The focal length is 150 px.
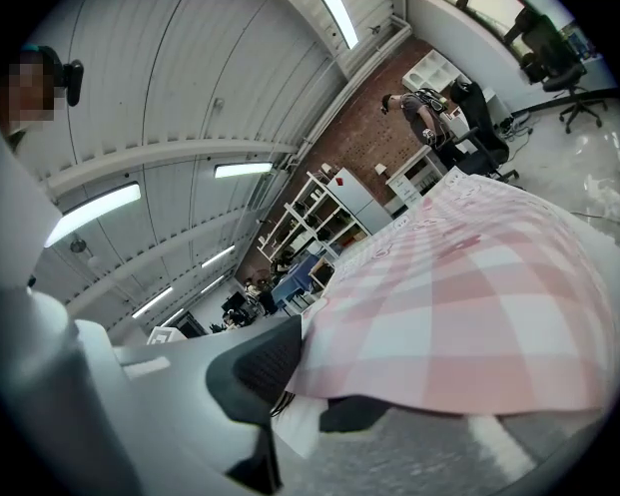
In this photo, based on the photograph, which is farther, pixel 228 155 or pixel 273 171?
pixel 273 171

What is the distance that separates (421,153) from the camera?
1975 millimetres

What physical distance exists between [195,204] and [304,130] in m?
2.839

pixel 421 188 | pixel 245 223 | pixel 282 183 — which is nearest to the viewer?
pixel 421 188

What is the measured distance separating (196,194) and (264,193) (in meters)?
1.720

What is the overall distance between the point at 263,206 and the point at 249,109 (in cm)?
271.9

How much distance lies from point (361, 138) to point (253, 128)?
7.161 feet

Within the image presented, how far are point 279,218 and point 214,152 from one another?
3.073 meters

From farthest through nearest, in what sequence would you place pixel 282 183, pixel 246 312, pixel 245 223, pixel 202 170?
pixel 246 312, pixel 245 223, pixel 282 183, pixel 202 170

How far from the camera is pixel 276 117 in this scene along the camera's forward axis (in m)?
2.086

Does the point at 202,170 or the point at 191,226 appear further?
the point at 191,226

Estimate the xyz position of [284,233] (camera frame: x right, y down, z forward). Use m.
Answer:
(-0.767, -0.443, 4.392)

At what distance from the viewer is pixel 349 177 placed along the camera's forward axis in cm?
265.3

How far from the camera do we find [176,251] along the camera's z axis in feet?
9.210

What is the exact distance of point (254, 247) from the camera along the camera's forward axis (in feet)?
17.414

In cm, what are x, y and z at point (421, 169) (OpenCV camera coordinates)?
(219.8, -154.0, 235.1)

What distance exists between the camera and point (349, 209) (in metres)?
2.951

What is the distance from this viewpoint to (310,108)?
2404 millimetres

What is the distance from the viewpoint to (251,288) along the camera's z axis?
4583 mm

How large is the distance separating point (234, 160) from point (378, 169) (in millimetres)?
2765

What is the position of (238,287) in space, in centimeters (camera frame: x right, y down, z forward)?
(-287.3, 160.8, 560.9)

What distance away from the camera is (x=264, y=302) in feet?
15.240

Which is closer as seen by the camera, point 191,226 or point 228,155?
point 228,155
